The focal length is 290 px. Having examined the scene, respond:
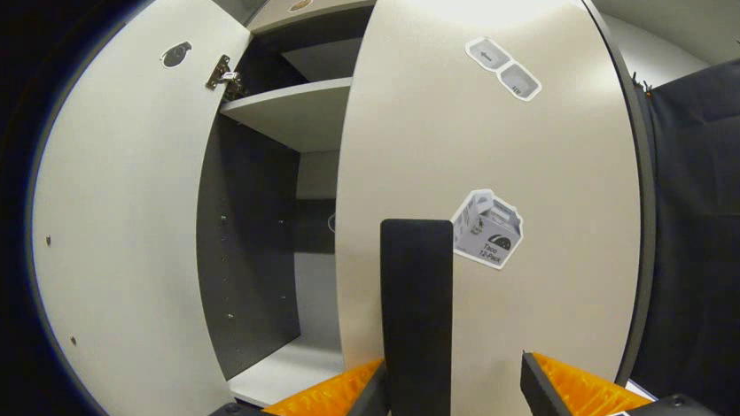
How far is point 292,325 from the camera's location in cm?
50.5

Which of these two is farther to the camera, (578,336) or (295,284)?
(295,284)

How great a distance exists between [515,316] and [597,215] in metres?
0.11

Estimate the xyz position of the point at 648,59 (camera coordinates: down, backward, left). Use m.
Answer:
(-0.946, -0.678, -1.257)

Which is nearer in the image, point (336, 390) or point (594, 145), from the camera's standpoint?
point (336, 390)

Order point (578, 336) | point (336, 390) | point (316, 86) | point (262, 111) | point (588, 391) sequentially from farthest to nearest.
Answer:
point (262, 111)
point (316, 86)
point (578, 336)
point (336, 390)
point (588, 391)

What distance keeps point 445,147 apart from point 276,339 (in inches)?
18.36

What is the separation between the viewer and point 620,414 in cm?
3.7

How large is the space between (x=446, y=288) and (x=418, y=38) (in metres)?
0.22

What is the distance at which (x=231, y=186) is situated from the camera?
381 millimetres

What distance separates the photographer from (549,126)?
0.558 ft

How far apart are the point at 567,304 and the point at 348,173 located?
0.19 meters

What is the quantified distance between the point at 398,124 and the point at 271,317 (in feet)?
1.40

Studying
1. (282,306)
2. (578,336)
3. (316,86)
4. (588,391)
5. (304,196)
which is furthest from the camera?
(304,196)

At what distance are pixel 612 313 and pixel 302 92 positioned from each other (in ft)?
1.35

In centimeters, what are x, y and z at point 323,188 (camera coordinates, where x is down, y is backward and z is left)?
(-4.2, -54.4, 9.3)

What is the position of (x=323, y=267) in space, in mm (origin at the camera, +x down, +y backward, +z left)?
(126, -526, 94)

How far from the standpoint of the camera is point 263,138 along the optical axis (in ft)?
1.48

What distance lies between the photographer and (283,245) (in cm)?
51.3

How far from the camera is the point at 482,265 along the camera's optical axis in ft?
0.55

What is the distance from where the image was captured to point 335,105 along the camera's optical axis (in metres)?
0.35

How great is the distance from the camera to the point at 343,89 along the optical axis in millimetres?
307
